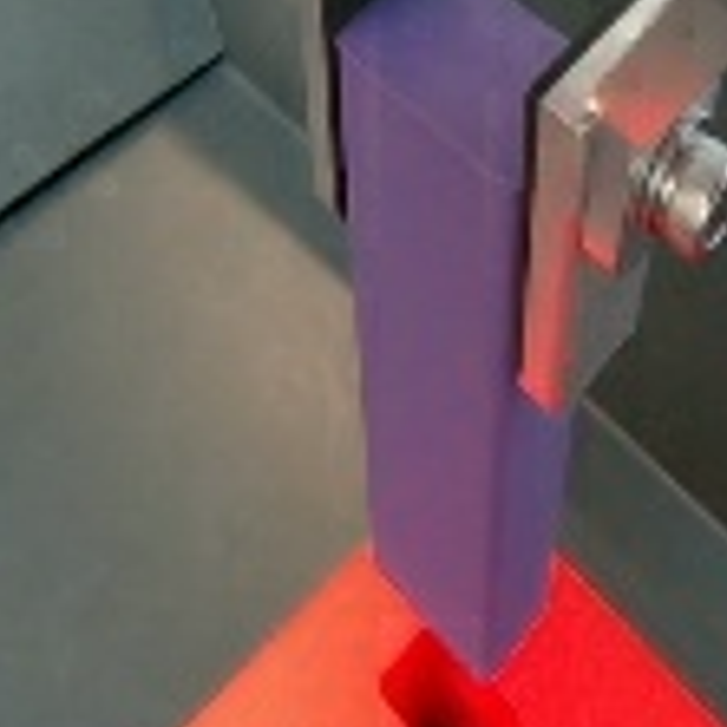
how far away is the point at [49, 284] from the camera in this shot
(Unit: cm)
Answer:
43.6 centimetres from the camera.
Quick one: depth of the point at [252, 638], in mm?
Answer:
Looks like 344 millimetres.
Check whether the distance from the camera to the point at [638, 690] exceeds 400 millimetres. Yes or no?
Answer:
no
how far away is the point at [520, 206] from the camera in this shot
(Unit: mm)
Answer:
123 millimetres, roughly.
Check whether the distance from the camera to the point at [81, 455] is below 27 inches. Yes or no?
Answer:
yes
